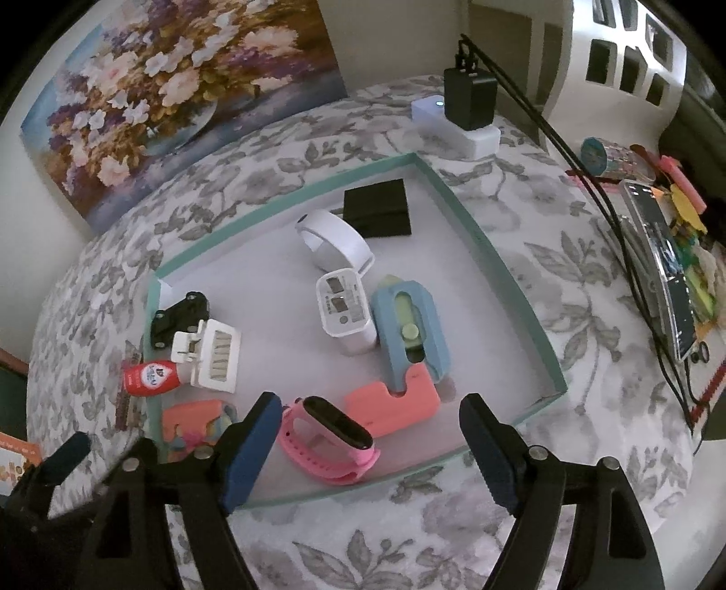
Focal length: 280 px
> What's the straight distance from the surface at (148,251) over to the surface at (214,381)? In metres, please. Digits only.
0.269
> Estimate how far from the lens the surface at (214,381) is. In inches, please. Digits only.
7.0
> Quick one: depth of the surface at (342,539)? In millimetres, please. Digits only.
145
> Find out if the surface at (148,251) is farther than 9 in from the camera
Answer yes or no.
yes
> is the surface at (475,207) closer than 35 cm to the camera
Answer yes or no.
yes
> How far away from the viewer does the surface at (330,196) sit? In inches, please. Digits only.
9.4
